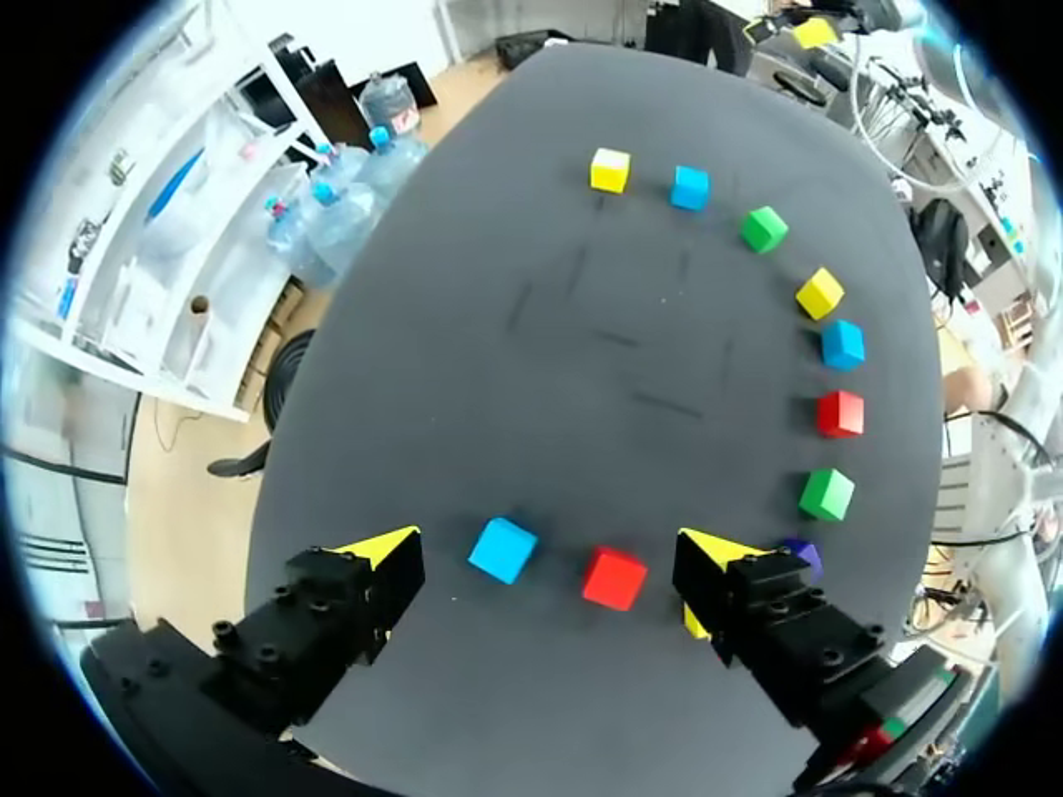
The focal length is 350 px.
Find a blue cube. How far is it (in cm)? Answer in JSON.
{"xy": [504, 548], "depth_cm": 19.3}
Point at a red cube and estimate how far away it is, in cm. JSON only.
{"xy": [615, 573], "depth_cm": 18.5}
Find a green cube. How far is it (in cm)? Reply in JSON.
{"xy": [827, 490], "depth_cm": 18.2}
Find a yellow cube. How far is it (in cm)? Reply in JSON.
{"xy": [821, 294], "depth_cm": 21.6}
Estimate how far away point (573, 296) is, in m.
0.259
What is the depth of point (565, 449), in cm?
23.4
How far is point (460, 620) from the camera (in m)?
0.212
